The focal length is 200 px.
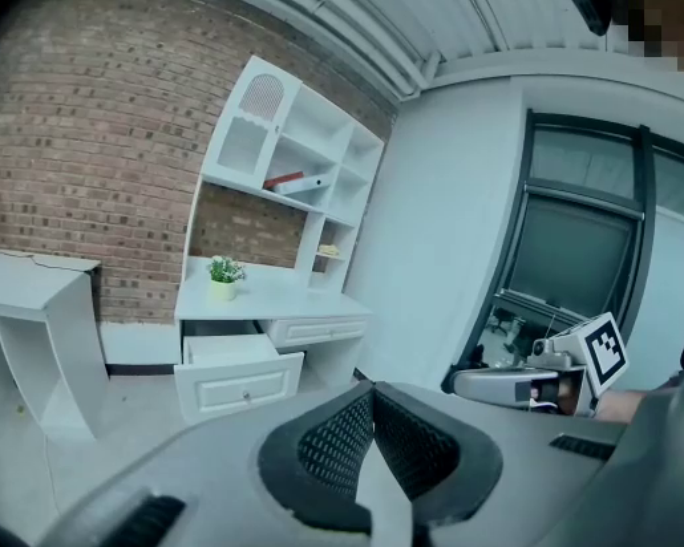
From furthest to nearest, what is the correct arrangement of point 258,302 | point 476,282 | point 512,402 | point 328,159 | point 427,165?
point 427,165 > point 328,159 > point 476,282 > point 258,302 > point 512,402

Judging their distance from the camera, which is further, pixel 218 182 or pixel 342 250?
pixel 342 250

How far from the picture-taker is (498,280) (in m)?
1.106

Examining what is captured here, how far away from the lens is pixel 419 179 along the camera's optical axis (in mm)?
1370

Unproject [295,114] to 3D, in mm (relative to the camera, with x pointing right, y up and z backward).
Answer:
(-327, 1028, -1126)

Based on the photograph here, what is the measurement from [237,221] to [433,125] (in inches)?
63.99

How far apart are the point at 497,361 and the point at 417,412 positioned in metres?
1.696

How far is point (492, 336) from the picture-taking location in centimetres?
121.4

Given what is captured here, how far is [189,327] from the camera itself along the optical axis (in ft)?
2.771

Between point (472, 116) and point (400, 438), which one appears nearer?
point (400, 438)

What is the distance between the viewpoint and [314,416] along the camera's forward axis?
65mm

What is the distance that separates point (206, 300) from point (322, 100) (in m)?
1.211

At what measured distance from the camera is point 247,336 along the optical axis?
82.9 cm

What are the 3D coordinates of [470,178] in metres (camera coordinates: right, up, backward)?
(0.811, 0.629, -1.075)

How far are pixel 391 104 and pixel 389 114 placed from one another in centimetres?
11.9

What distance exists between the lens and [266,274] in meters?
1.310

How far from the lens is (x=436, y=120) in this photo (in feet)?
4.258

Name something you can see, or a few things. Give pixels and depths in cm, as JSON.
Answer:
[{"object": "open drawer", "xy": [229, 351], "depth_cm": 78.5}]
